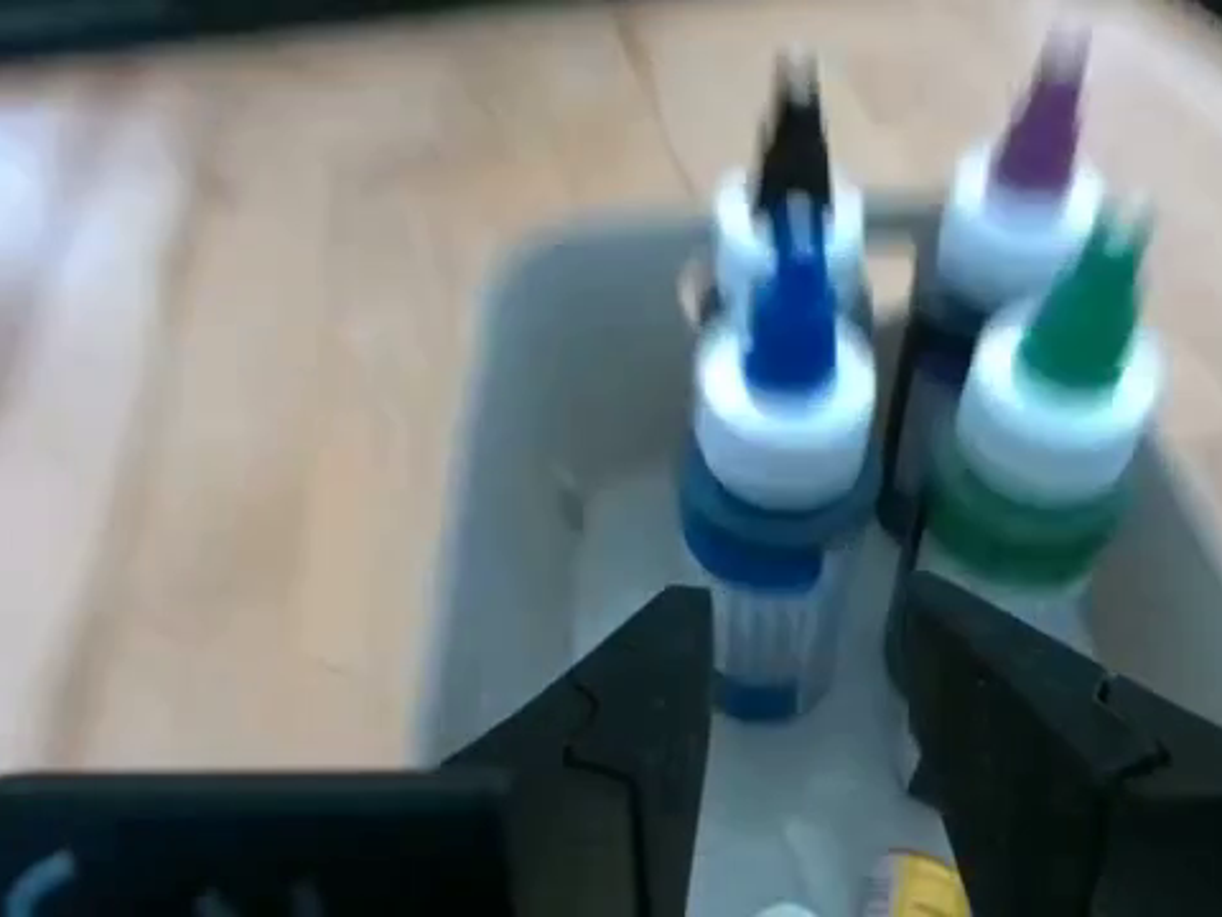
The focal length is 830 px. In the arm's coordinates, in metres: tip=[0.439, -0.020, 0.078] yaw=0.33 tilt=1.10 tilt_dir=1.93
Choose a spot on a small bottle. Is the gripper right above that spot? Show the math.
Small bottle: pixel (780, 467)
Spot straight below the gripper: (798, 828)
Offset right in the image ≈ -0.003 m
Offset up in the image ≈ 0.024 m
Image right, in the arm's axes = (cos(yaw), sin(yaw)) = (cos(0.33), sin(0.33)) = (0.946, 0.324)
Image up, in the arm's axes = (-sin(yaw), cos(yaw)) = (-0.324, 0.946)
Move = offset right · image right + offset up · image up = -0.003 · (0.946, 0.324) + 0.024 · (-0.324, 0.946) = (-0.011, 0.022) m
Goal = tip + move = (0.439, -0.020) + (-0.011, 0.022) = (0.428, 0.002) m
Distance to move = √((-0.011)² + 0.022²) = 0.025 m
Lined up (within 0.02 m)? 0.025 ≥ 0.02, so no
